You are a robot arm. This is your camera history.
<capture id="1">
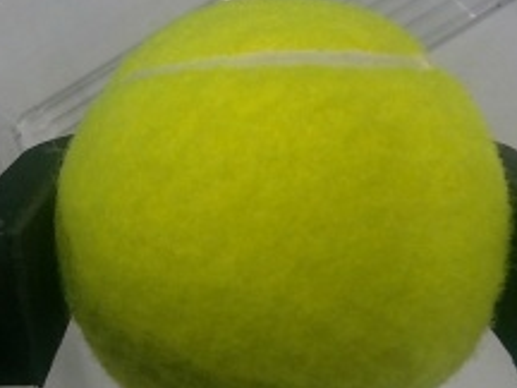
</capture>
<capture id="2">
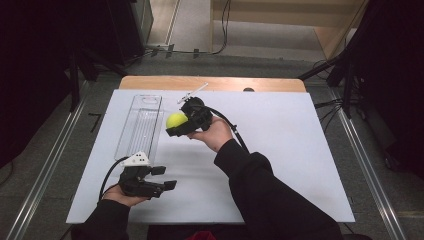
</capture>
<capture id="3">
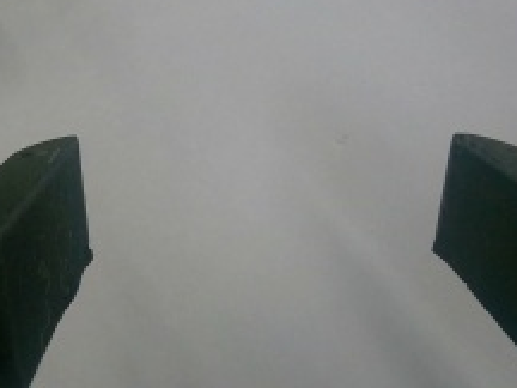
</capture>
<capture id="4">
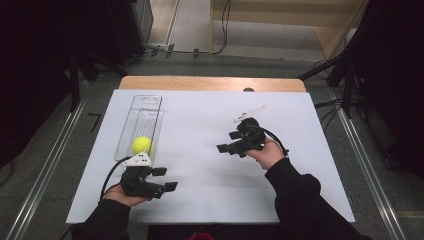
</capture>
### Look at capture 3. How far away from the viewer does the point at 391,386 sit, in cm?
15.6 centimeters

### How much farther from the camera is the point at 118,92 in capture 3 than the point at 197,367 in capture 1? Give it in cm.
15.5 centimeters

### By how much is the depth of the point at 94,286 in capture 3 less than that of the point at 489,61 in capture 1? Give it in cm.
4.4 centimeters

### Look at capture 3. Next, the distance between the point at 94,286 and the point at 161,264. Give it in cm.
2.7 centimeters

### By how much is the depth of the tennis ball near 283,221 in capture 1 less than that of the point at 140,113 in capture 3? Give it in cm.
15.2 centimeters

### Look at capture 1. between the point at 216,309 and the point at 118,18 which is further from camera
the point at 118,18

